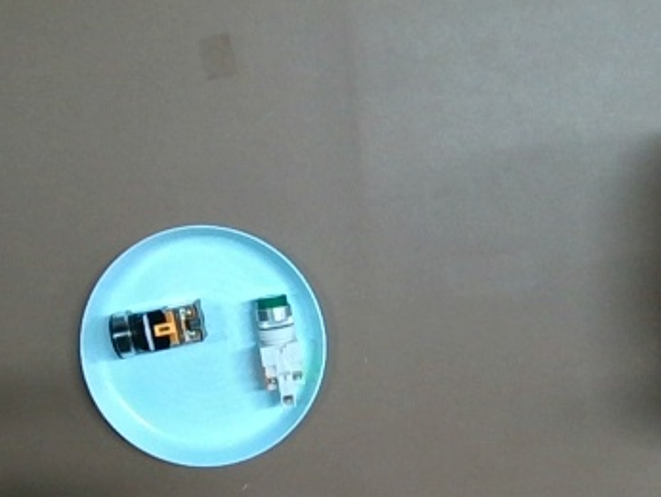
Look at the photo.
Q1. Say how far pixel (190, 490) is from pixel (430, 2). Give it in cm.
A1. About 41.2 cm apart.

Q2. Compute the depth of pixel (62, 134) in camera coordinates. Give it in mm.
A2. Looks like 546 mm.

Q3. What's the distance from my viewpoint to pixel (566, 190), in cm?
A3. I'd estimate 58.5 cm.

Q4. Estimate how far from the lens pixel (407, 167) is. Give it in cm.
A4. Looks like 57.2 cm.

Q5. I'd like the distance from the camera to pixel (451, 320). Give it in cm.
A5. Roughly 58.2 cm.

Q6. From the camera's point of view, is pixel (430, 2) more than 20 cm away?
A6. Yes.

